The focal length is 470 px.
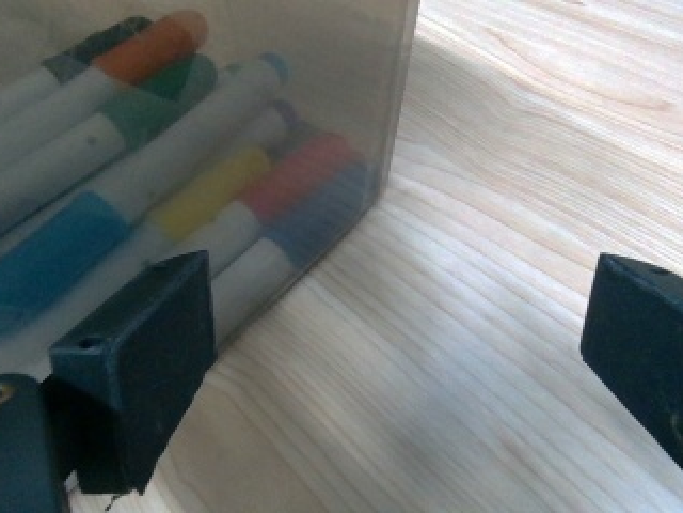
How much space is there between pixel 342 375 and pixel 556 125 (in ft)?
0.469

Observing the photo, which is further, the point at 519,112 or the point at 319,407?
the point at 519,112

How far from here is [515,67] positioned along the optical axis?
22.4cm

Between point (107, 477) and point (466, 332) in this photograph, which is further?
point (466, 332)

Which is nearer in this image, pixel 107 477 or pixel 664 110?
pixel 107 477

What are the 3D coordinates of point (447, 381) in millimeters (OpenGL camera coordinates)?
(31, -36, -134)

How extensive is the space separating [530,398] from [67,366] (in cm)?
11.5

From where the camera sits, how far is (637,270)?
8.2 centimetres

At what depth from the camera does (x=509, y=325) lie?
14.3 centimetres

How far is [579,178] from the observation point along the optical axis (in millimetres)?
178

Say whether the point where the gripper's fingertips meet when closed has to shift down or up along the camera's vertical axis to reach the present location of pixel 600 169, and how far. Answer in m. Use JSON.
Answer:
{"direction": "up", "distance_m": 0.041}

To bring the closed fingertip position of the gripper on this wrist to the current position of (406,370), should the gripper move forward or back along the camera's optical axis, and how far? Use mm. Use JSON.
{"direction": "forward", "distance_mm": 24}

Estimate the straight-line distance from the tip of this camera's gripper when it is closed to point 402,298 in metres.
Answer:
0.041

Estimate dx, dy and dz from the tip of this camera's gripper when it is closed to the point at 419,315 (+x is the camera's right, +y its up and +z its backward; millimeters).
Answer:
(13, -12, -35)

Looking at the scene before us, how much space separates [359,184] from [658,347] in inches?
4.09

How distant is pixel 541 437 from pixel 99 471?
107mm

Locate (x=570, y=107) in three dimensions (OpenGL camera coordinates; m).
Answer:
(0.102, 0.066, -0.203)

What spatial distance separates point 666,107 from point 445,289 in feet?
0.465

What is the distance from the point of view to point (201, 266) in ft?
0.290

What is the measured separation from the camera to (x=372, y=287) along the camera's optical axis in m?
0.154

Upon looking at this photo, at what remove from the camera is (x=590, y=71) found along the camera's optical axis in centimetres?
21.9

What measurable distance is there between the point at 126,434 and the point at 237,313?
76 millimetres

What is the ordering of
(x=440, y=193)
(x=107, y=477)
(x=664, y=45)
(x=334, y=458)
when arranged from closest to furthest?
(x=107, y=477), (x=334, y=458), (x=440, y=193), (x=664, y=45)

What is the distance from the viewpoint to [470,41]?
9.41 inches

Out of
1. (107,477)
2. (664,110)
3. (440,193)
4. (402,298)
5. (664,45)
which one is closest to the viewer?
(107,477)

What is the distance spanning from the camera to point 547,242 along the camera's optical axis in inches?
6.34

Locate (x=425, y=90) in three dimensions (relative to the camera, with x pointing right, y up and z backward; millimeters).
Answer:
(40, 77, -216)
